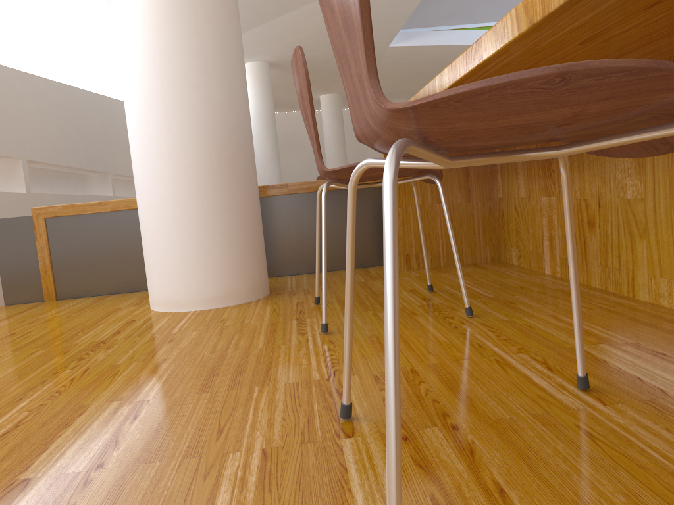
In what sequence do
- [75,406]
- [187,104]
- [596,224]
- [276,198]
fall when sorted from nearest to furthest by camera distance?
[75,406], [596,224], [187,104], [276,198]

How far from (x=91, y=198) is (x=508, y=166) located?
4877 millimetres

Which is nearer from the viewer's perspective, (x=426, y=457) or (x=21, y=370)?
(x=426, y=457)

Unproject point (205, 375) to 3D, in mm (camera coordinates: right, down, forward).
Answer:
(-260, 244, 1156)

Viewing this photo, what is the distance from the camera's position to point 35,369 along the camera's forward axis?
134 centimetres

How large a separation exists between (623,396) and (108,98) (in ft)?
23.2

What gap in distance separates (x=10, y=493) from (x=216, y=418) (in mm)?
291

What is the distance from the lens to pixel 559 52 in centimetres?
108

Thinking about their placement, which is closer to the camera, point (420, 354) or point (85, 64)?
point (420, 354)

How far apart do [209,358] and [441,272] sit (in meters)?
1.19

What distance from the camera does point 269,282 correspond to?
8.05 ft

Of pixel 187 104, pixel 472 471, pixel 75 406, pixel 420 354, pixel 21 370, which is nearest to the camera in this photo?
pixel 472 471

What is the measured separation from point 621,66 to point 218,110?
1628 mm

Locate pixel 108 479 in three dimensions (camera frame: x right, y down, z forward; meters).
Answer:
(-0.29, 0.29, 0.74)

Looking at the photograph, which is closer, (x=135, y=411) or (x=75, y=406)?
(x=135, y=411)

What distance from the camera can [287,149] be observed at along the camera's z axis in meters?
13.3

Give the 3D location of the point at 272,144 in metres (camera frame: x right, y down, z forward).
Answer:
(-0.99, -1.65, 8.97)

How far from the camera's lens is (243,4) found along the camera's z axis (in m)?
6.56

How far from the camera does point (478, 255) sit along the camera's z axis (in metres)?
2.42

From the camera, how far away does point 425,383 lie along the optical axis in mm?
982

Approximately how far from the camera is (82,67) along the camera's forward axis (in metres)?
6.45

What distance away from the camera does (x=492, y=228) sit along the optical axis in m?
2.42

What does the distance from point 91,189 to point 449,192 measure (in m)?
5.34
